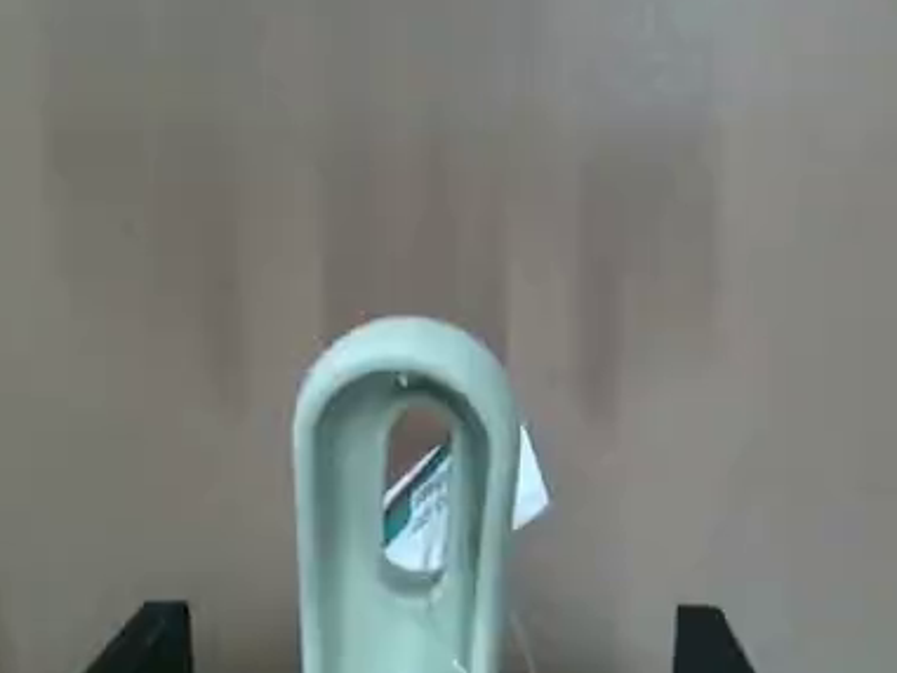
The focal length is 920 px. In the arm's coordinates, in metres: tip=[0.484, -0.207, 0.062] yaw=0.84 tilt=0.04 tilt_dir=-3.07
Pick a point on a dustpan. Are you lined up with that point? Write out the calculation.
Dustpan: at (396, 650)
Spot straight below the gripper: (438, 626)
Error right in the image ≈ -0.007 m
Error up in the image ≈ -0.002 m
Image right, in the arm's axes = (cos(yaw), sin(yaw)) = (cos(0.84), sin(0.84)) = (0.667, 0.745)
Image up, in the arm's axes = (-sin(yaw), cos(yaw)) = (-0.745, 0.667)
Move = error right * image right + error up * image up = -0.007 * (0.667, 0.745) + (-0.002) * (-0.745, 0.667) = (-0.003, -0.007) m
Target = tip + move = (0.484, -0.207) + (-0.003, -0.007) = (0.481, -0.214) m
Distance to move = sqrt((-0.003)^2 + (-0.007)^2) = 0.008 m
Lined up (within 0.02 m)? 0.008 < 0.02, so yes
